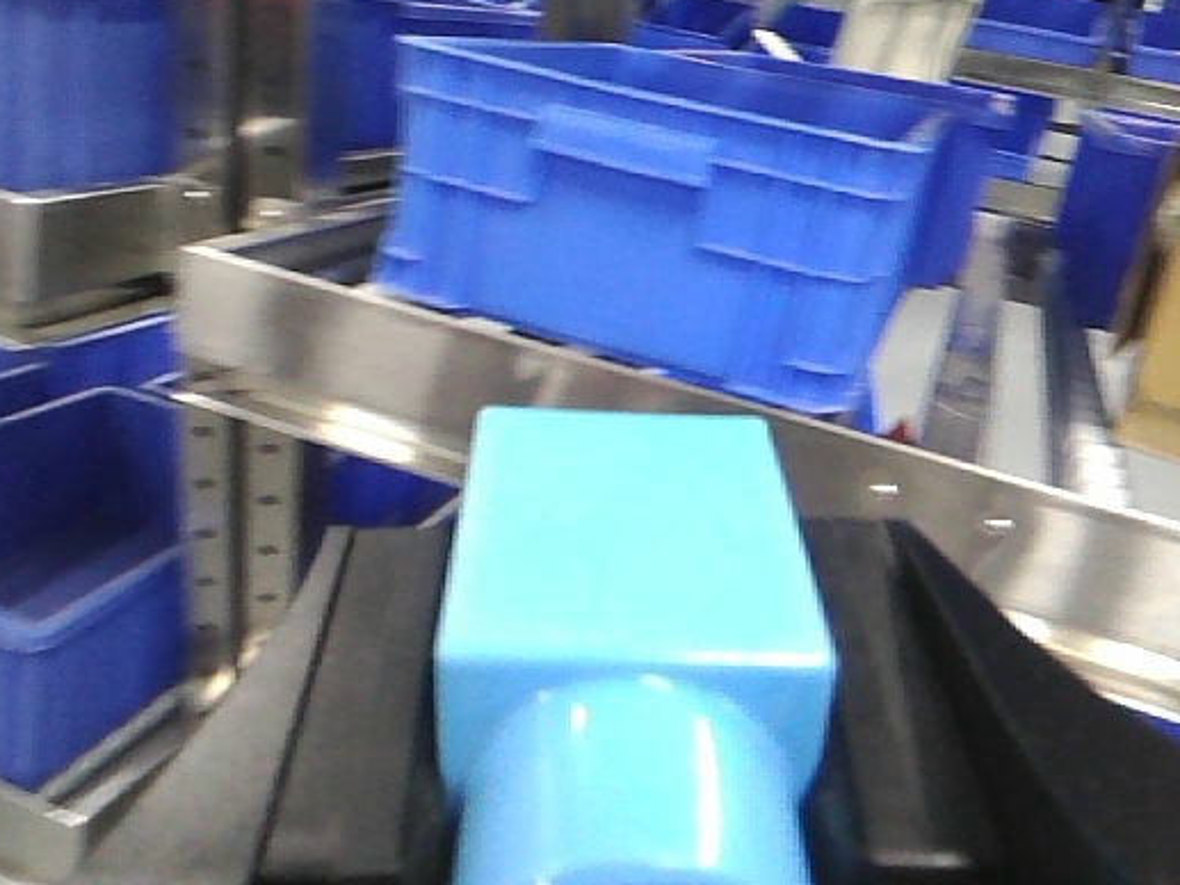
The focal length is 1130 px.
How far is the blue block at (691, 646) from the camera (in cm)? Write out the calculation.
Actual span ≈ 3.0 cm
Edges: (437, 646), (831, 646)
Apparent span = 831 - 437 = 394 px
Distance from the camera = focal length * actual span / apparent span = 1130 * 3.0 / 394 = 8.6 cm
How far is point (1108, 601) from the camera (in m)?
0.58
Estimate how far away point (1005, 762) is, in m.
0.08
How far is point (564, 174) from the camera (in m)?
0.68
